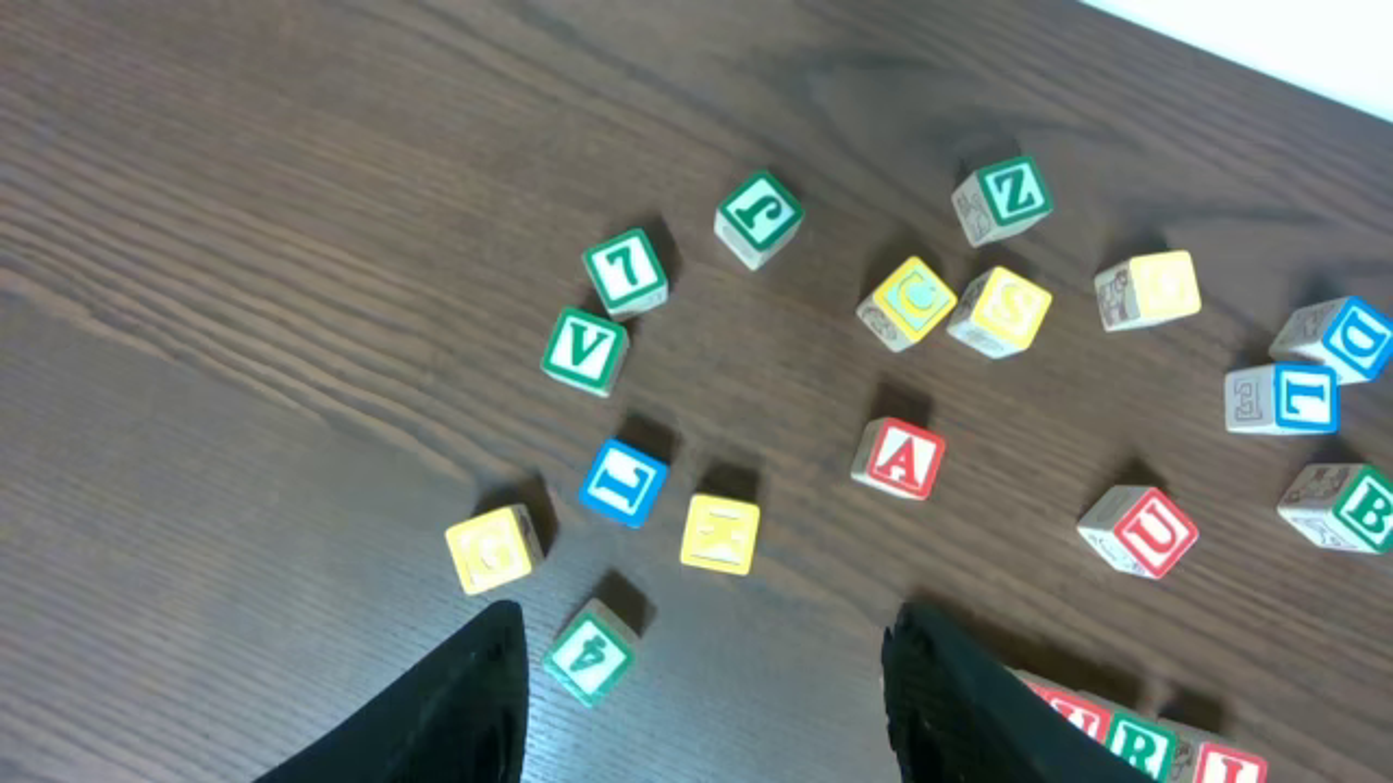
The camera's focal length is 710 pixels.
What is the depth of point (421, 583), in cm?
32.9
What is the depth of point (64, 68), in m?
0.351
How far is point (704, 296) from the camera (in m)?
0.349
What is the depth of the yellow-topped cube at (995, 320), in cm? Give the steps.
True span ≈ 3.8 cm
Edge pixels: (979, 351), (1020, 277)
Apparent span = √((1020 − 979)² + (351 − 277)²) = 85 px
Depth = focal length × true span / apparent span = 710 × 3.8 / 85 = 31.7 cm
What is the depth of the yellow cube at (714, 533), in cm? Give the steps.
True span ≈ 3.0 cm
Edge pixels: (685, 527), (754, 541)
Apparent span = √((754 − 685)² + (541 − 527)²) = 70 px
Depth = focal length × true span / apparent span = 710 × 3.0 / 70 = 30.4 cm
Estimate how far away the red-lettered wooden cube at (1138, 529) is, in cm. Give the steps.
True span ≈ 3.9 cm
Edge pixels: (1107, 561), (1167, 501)
Apparent span = √((1167 − 1107)² + (561 − 501)²) = 85 px
Depth = focal length × true span / apparent span = 710 × 3.9 / 85 = 32.6 cm
